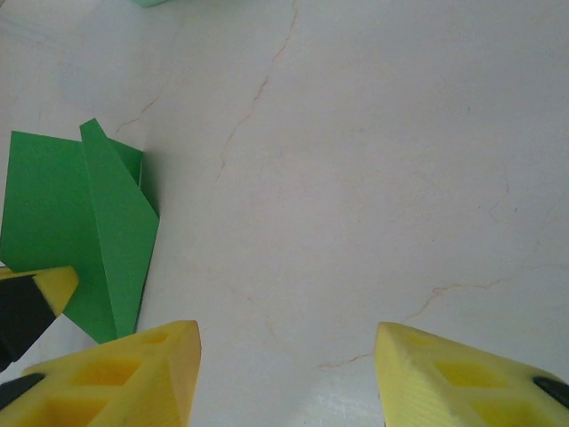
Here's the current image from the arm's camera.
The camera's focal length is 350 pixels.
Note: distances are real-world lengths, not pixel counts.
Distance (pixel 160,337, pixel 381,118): 6.0 inches
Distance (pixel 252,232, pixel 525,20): 7.0 inches
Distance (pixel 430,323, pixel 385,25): 6.1 inches
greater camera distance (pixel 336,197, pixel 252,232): Pixel 252,232
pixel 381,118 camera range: 7.2 inches
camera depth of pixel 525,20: 5.8 inches
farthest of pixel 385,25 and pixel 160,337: Pixel 385,25
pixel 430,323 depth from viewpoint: 6.6 inches
